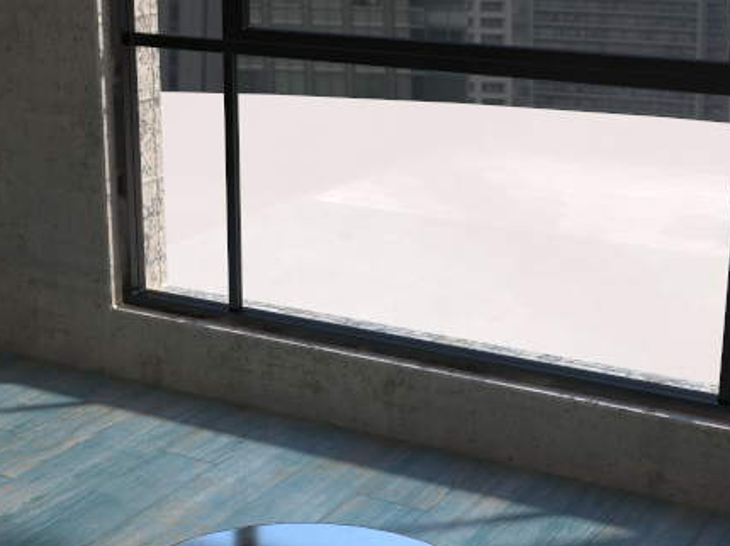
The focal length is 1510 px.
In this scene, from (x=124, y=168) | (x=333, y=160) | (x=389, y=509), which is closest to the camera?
(x=389, y=509)

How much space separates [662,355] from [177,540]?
3.34ft

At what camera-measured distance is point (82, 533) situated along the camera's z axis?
9.24 ft

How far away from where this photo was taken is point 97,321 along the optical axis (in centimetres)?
363

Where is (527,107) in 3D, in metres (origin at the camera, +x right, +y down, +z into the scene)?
(0.32, -0.33, 3.01)

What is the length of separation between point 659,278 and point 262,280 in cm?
94

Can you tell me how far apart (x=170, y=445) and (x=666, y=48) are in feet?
4.32

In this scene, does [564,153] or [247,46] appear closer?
[564,153]

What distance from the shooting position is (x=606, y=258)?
3009mm

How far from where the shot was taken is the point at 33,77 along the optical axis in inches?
139

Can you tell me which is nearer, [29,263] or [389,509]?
[389,509]

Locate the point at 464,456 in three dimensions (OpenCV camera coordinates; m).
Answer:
(0.21, 0.39, 3.18)

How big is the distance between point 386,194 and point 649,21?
0.68m

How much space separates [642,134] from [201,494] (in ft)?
3.65

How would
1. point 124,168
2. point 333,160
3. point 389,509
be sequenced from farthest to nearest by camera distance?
point 124,168 > point 333,160 > point 389,509

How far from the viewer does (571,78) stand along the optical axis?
294cm

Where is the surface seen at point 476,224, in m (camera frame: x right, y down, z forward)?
(0.23, -0.10, 3.14)

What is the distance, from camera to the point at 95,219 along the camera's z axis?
355 centimetres

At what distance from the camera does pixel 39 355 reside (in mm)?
3754

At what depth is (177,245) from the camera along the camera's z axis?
139 inches

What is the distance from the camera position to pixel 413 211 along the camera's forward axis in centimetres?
320

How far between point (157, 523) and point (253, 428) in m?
0.51

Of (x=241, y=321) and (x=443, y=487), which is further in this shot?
(x=241, y=321)
